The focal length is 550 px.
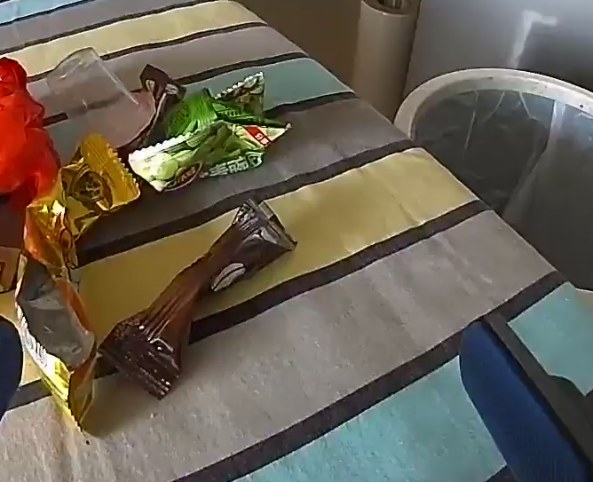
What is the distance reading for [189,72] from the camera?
308 millimetres

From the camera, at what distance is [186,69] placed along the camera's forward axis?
1.015 ft

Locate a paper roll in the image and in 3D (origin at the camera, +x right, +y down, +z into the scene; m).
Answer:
(383, 40), at (0.182, -0.397, 1.033)

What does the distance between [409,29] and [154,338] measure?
98.2 centimetres

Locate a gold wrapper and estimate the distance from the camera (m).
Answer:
[86,195], 0.211 m

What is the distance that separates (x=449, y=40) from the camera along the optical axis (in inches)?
31.79

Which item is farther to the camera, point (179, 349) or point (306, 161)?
point (306, 161)

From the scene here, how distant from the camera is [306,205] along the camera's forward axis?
23.9cm

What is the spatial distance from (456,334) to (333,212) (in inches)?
3.01

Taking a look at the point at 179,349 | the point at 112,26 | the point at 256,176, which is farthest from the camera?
the point at 112,26

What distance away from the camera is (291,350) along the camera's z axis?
189 millimetres

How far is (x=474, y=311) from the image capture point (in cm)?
20.6

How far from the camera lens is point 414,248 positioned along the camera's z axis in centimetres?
22.6

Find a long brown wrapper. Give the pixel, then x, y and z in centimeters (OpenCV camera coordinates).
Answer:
(158, 332), at (-4.4, 3.0, 17.2)

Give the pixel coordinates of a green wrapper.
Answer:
(215, 138)

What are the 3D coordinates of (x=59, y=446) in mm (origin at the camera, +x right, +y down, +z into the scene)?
(-73, 68, 155)

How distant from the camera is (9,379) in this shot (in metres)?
0.096

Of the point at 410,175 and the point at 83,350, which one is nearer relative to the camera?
the point at 83,350

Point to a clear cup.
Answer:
[90,84]

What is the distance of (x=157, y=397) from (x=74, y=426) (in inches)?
1.17

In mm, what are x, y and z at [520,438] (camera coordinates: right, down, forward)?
(40, 36, 87)

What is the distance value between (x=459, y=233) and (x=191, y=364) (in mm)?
127
